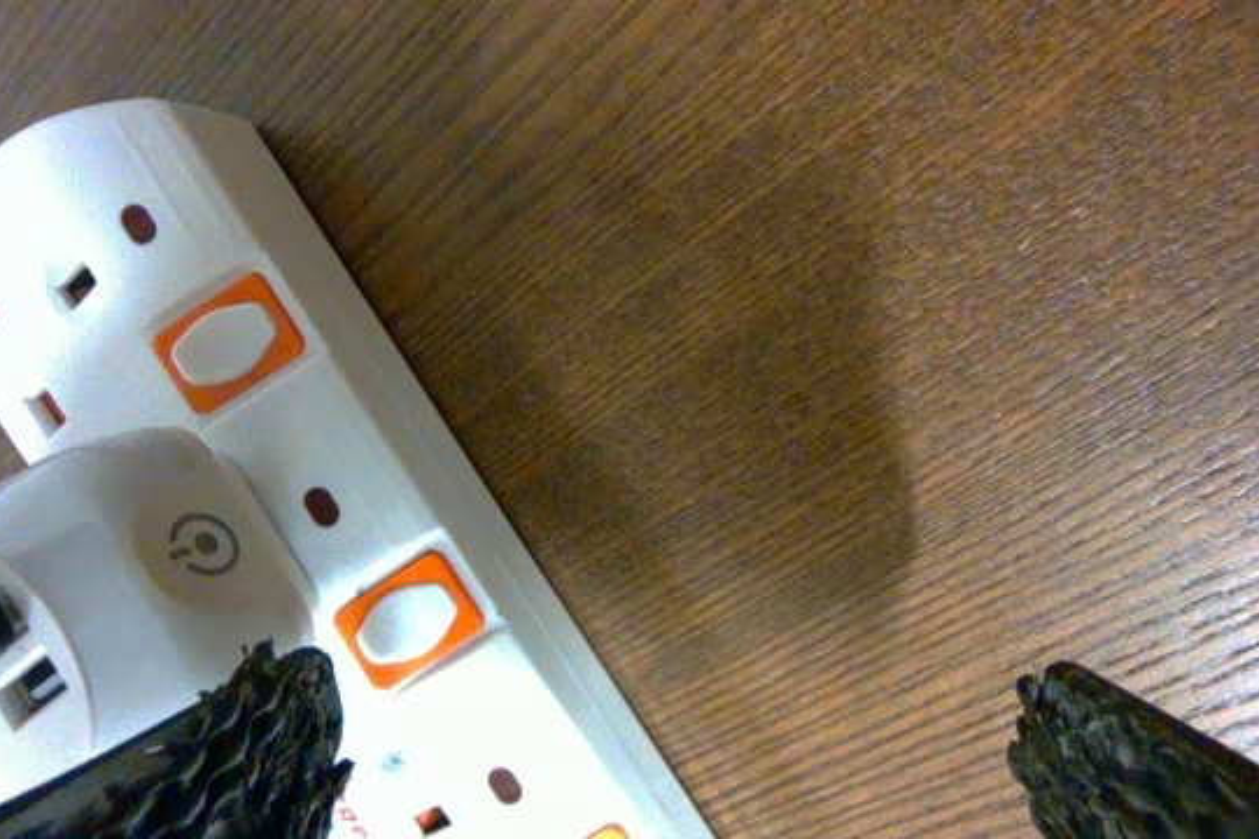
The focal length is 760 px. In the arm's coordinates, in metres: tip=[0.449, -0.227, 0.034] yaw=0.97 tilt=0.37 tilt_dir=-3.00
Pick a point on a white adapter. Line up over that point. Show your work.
White adapter: at (164, 311)
Going straight down, the gripper lands at: (751, 578)
Error right in the picture ≈ -0.095 m
Error up in the picture ≈ 0.046 m
Picture right, in the arm's axes = (cos(yaw), sin(yaw)) = (cos(0.97), sin(0.97)) = (0.565, 0.825)
Picture up, in the arm's axes = (-sin(yaw), cos(yaw)) = (-0.825, 0.565)
Move = error right × picture right + error up × picture up = -0.095 × (0.565, 0.825) + 0.046 × (-0.825, 0.565) = (-0.092, -0.052) m
Target = tip + move = (0.449, -0.227) + (-0.092, -0.052) = (0.357, -0.279) m
Length of the move = √((-0.092)² + (-0.052)²) = 0.106 m
Lined up before the move (within 0.02 m)? 0.106 ≥ 0.02, so no
